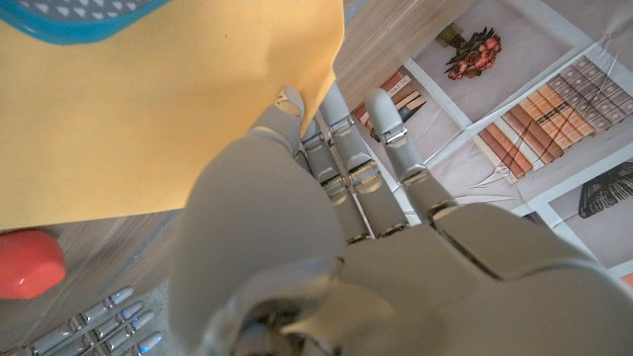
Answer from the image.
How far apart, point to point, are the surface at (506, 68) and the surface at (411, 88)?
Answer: 15.4 cm.
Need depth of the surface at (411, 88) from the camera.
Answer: 45.6 cm.
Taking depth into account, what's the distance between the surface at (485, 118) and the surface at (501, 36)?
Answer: 13.6 cm.
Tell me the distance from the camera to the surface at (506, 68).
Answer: 39.2 cm.
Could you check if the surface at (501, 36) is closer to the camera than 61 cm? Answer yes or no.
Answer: Yes.
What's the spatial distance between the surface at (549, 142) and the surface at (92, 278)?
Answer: 82.3 cm.
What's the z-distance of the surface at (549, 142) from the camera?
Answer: 36.8 cm.
